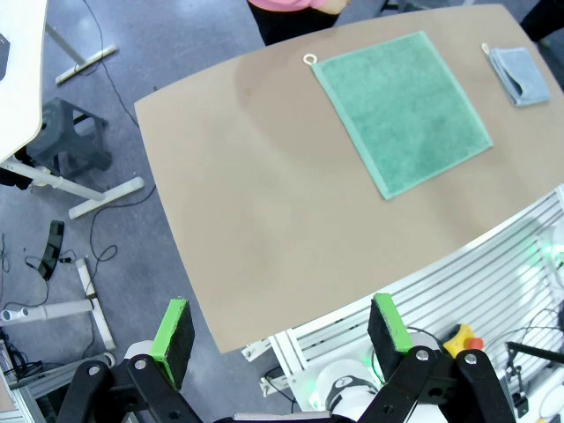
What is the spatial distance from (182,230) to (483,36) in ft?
3.178

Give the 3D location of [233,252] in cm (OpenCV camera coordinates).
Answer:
(-9.2, 6.9, 62.1)

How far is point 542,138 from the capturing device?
2.116 feet

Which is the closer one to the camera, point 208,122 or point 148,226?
point 208,122

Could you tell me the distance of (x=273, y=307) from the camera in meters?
0.604

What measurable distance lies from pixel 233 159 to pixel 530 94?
2.665 ft

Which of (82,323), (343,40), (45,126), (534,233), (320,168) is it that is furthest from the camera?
(82,323)

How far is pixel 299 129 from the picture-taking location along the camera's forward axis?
65.5 cm

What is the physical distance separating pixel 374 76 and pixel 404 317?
23.05 inches

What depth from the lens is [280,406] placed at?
4.662ft

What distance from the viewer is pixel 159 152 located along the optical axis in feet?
2.150

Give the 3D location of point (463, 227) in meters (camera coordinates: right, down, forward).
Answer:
(0.395, 0.023, 0.617)

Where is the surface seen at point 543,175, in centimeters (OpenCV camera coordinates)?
(68.6, -10.8, 63.0)

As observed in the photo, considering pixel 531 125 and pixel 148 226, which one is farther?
pixel 148 226

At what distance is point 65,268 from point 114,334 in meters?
0.477

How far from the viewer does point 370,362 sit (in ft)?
2.289

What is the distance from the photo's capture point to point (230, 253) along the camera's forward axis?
621 millimetres

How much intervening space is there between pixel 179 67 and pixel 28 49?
39.49 inches

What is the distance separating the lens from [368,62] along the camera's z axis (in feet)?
2.218

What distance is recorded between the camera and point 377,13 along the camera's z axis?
160.0 centimetres

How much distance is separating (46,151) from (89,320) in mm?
914

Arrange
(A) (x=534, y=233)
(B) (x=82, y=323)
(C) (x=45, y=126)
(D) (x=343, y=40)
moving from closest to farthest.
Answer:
1. (D) (x=343, y=40)
2. (A) (x=534, y=233)
3. (C) (x=45, y=126)
4. (B) (x=82, y=323)

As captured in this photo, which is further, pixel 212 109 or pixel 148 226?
pixel 148 226
